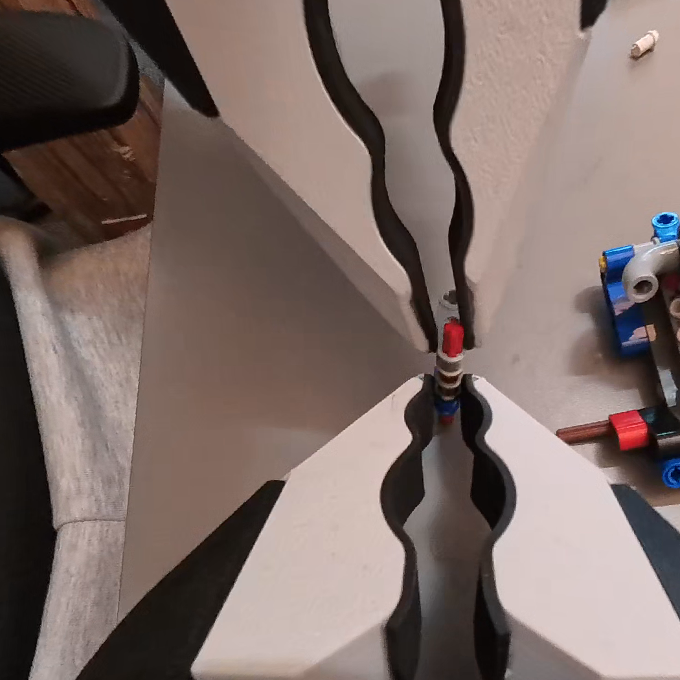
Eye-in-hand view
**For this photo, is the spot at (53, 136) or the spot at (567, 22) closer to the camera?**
the spot at (567, 22)

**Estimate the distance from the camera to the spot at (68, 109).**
13.1 in

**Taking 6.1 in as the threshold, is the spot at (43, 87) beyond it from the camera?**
yes

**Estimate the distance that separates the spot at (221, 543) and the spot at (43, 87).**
12.9 in

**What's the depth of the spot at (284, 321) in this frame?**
7.5 in

